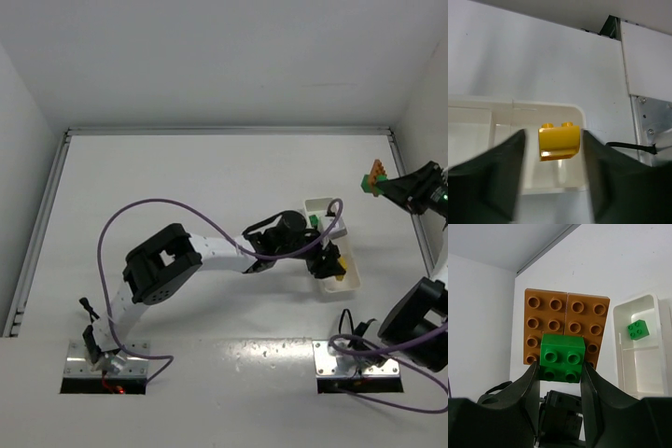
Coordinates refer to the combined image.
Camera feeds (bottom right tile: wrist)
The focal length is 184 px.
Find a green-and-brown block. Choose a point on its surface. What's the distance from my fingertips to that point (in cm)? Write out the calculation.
Where the fingertips would meet: at (561, 365), depth ≈ 14.9 cm
Green-and-brown block: at (562, 357), depth ≈ 13.0 cm
Forward = object depth − fingertip depth = 13.0 − 14.9 = -1.9 cm
Right of the fingertips ≈ 0.1 cm
Down from the fingertips ≈ -0.8 cm
Distance = √(forward² + right² + down²) = √((-1.9)² + 0.1² + (-0.8)²) = 2.1 cm
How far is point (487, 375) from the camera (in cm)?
104.0
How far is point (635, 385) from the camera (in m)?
0.378
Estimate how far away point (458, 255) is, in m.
0.953
